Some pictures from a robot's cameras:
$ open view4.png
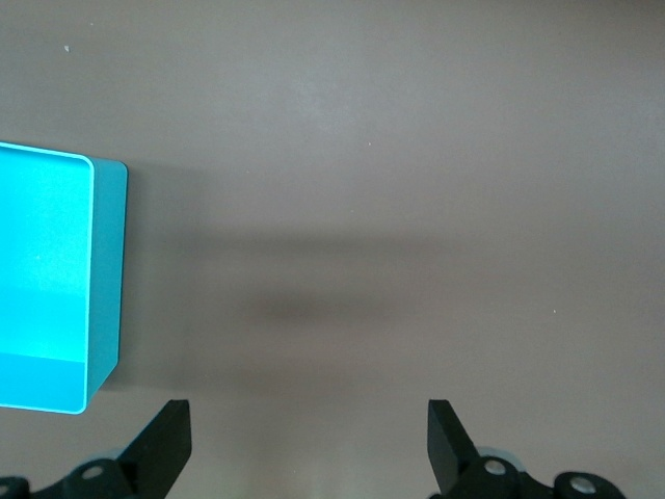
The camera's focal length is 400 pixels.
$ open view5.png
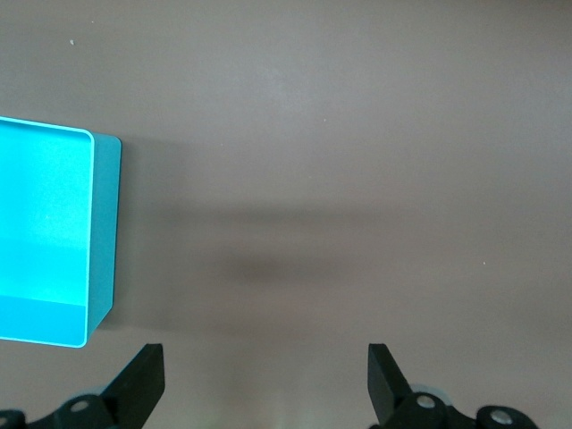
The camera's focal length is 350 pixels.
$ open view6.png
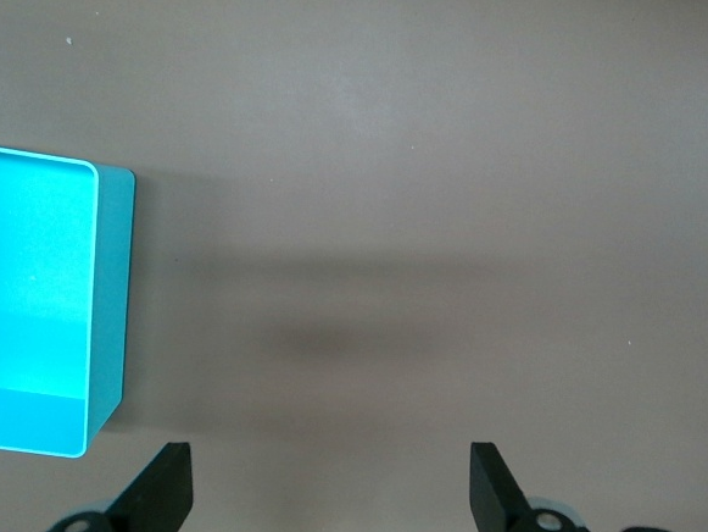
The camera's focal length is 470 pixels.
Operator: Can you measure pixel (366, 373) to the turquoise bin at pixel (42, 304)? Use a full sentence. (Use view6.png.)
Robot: The distance from pixel (366, 373) to the turquoise bin at pixel (42, 304) is 411 millimetres.
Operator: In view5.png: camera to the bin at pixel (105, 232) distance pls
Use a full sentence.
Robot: Measured from the camera, the bin at pixel (105, 232) is 529 millimetres away.
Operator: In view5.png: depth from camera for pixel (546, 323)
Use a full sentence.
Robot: The depth of pixel (546, 323) is 631 millimetres.
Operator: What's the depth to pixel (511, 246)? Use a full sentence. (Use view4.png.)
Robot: Measured from the camera, pixel (511, 246) is 576 millimetres away.
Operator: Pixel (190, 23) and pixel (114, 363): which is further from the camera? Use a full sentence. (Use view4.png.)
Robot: Of pixel (190, 23) and pixel (114, 363), the more remote from the camera is pixel (114, 363).
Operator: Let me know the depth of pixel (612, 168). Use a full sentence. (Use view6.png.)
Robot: From the lens, pixel (612, 168) is about 548 millimetres away.
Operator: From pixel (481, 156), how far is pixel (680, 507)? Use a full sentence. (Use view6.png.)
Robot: Pixel (481, 156) and pixel (680, 507) sit about 567 millimetres from each other.
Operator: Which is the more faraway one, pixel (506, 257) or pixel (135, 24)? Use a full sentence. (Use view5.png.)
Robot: Ranking pixel (506, 257) and pixel (135, 24) by depth, the farther comes out as pixel (506, 257).
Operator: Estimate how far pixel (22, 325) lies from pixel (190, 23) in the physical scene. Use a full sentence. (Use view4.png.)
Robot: Taking depth into account, pixel (190, 23) and pixel (22, 325) are 483 millimetres apart.
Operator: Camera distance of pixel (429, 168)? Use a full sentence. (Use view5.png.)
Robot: As far as I can tell, pixel (429, 168) is 563 millimetres from the camera.
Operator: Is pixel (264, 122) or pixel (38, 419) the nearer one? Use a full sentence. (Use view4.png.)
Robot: For pixel (264, 122) versus pixel (38, 419), closer to the camera is pixel (264, 122).
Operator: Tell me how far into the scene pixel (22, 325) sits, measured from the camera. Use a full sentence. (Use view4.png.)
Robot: Pixel (22, 325) appears at a camera distance of 577 millimetres.
